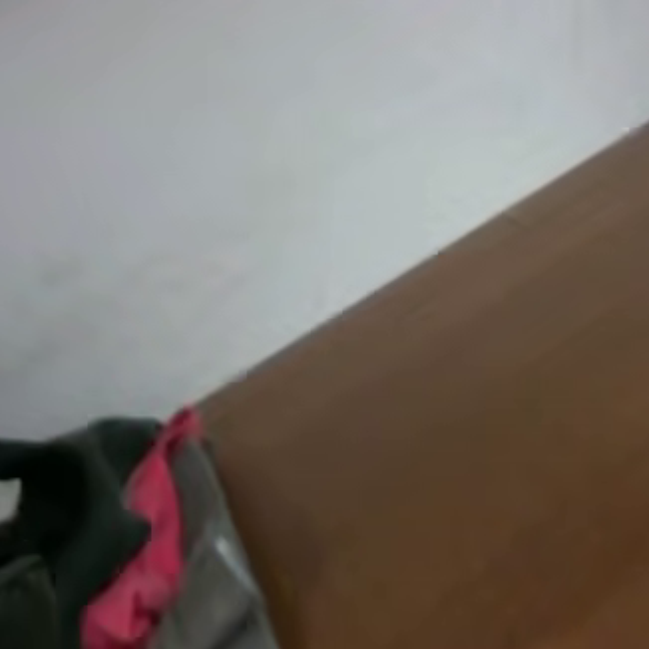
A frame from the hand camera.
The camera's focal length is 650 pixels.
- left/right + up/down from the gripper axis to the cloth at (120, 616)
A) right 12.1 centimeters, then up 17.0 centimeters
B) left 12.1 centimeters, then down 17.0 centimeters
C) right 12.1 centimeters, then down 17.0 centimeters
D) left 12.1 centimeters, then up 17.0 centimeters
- B
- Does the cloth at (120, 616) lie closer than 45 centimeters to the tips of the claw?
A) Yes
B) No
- A
